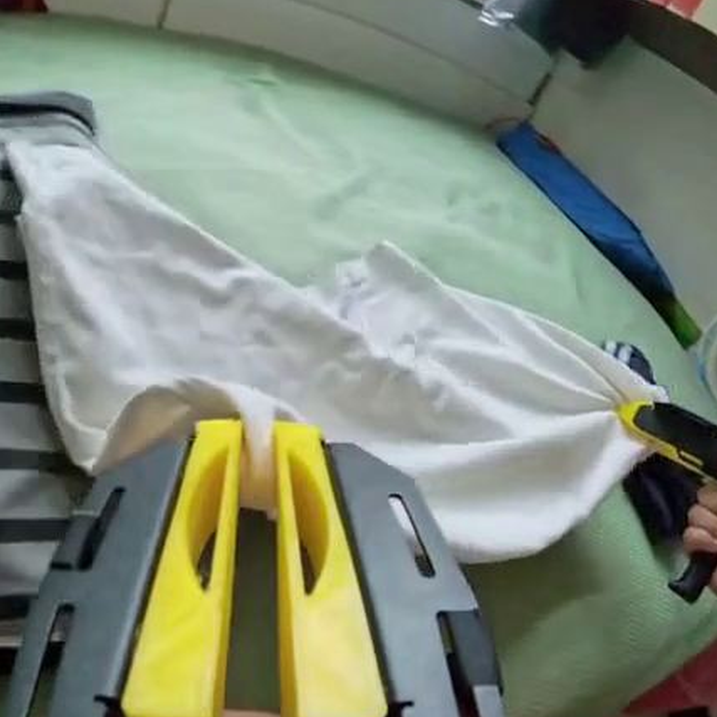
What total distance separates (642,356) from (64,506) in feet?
2.433

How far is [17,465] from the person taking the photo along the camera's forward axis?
16.5 centimetres

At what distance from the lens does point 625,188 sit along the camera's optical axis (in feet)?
4.188

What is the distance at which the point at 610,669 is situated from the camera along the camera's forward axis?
35.0 centimetres

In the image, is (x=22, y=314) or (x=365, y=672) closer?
(x=365, y=672)

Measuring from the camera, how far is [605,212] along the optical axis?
3.937ft

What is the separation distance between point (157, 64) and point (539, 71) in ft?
4.201

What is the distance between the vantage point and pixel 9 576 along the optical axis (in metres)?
0.141

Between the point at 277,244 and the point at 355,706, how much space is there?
473 millimetres

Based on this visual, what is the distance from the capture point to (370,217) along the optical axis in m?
0.638

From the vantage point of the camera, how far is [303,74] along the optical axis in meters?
1.131

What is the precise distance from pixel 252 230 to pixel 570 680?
519 mm

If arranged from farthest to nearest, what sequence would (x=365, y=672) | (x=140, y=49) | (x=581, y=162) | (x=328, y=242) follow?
1. (x=581, y=162)
2. (x=140, y=49)
3. (x=328, y=242)
4. (x=365, y=672)

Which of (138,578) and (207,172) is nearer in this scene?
(138,578)

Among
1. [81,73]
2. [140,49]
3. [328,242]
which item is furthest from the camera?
[140,49]

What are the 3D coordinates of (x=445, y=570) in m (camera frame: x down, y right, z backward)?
(0.039, 0.018, -0.083)

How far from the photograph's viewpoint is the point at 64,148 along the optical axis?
235 millimetres

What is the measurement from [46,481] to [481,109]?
171.9 cm

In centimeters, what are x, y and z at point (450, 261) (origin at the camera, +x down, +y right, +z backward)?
(-13.4, 12.7, -65.0)

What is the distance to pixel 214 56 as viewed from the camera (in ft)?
3.255

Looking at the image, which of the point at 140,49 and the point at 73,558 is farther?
the point at 140,49

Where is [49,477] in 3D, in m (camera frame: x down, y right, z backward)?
(0.051, -0.141, -0.180)

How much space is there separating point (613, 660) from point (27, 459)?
0.493m
